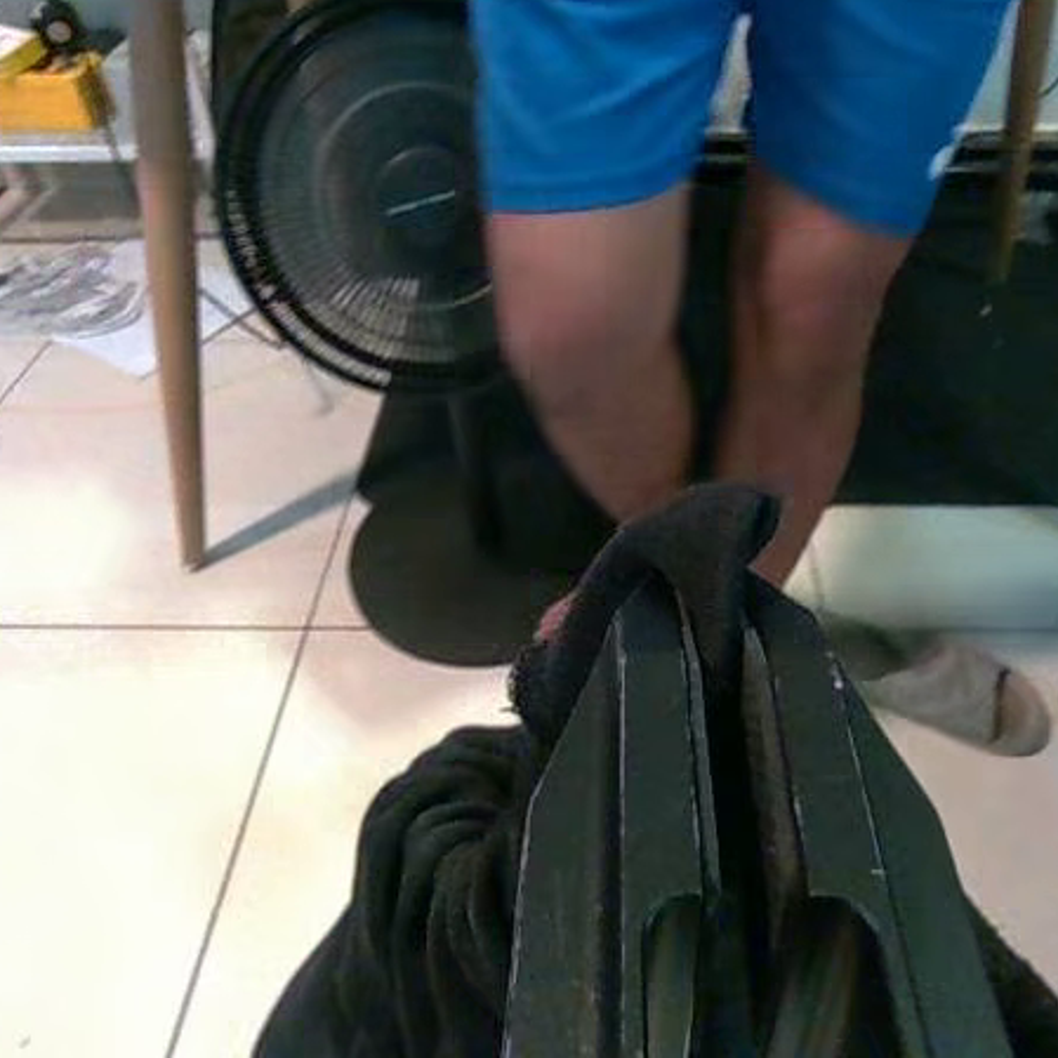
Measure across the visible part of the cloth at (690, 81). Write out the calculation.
True size: about 28.0 cm
Edges: (481, 81), (979, 81)
Size in pixels = 979 - 481 = 498 px
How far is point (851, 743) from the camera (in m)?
0.077
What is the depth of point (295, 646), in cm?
97.5
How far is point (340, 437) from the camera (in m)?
1.221
